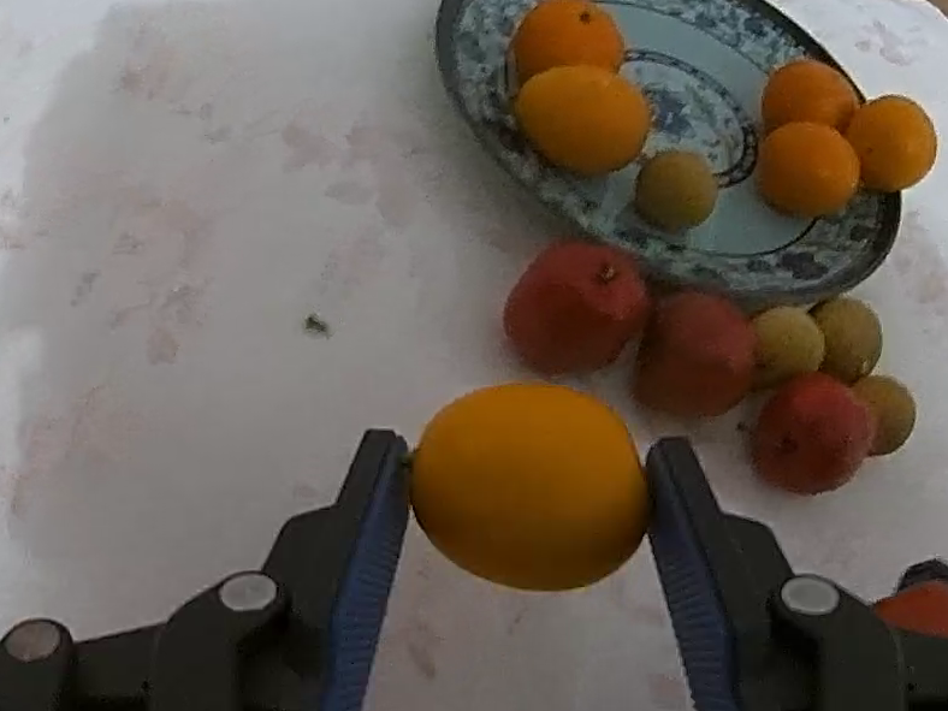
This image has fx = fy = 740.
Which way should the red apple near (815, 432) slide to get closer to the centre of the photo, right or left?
left
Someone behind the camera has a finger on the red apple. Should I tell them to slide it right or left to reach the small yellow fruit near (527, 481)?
left
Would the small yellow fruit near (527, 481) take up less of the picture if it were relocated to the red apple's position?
yes
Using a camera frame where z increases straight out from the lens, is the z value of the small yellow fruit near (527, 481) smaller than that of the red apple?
yes
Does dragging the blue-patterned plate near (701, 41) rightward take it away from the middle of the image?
yes
